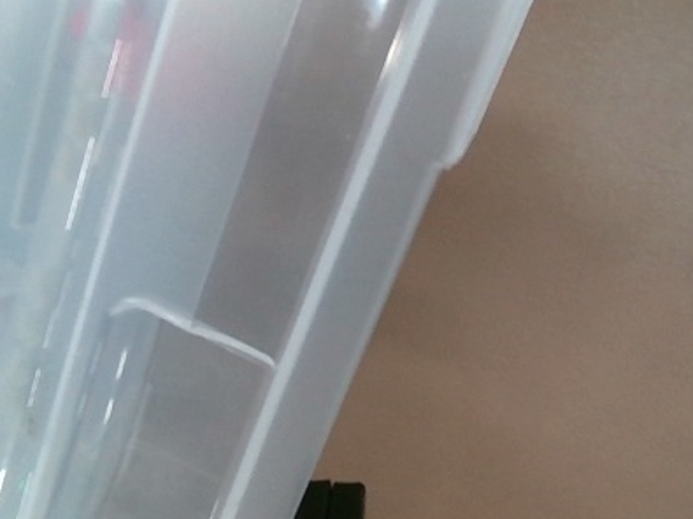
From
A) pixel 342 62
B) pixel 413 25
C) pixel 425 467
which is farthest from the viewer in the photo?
pixel 425 467

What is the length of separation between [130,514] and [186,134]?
0.12 meters

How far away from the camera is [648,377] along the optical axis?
0.919 feet

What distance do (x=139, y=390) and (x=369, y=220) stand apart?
4.07 inches

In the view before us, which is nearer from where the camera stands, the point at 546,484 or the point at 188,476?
the point at 188,476

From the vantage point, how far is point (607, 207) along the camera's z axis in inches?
10.67

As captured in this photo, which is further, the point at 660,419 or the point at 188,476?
the point at 660,419

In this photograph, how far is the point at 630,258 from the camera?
273mm

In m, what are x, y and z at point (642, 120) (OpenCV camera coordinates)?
(0.116, -0.055, 0.261)

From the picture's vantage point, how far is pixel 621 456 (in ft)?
0.95

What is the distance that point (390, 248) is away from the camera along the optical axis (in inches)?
5.62

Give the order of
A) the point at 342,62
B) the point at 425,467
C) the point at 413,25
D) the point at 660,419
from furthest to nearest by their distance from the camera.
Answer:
the point at 425,467
the point at 660,419
the point at 342,62
the point at 413,25

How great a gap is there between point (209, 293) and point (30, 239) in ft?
0.18

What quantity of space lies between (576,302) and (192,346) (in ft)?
0.54

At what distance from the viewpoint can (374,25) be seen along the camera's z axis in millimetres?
190

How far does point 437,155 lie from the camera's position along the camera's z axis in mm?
137

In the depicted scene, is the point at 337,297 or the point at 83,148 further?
the point at 83,148

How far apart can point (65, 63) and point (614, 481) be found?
10.57 inches

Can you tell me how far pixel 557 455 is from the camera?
297 millimetres

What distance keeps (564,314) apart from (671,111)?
91 millimetres

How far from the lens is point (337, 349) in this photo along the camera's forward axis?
0.487 feet

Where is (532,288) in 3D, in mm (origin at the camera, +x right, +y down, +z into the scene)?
(79, 12, 285)

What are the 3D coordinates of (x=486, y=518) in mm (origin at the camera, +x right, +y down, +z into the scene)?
(65, 121, 311)
